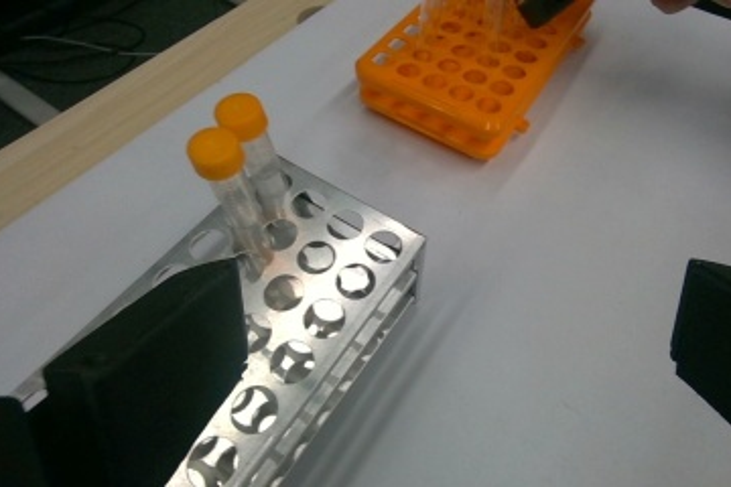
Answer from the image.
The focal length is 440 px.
To push the orange-capped tube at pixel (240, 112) closer to the wooden strip, which way in the camera image should the gripper shove it, right or left?

left

If the camera pans steadily, which direction, right or left, keeps the wooden strip in view the longest?

left

Does the orange cap at pixel (216, 157) appear somewhere other than right of the photo's centre?

yes

Suppose both were swapped for identical balls at the same spots. Which ball would appear larger, the wooden strip or the orange cap at pixel (216, 157)?

the orange cap

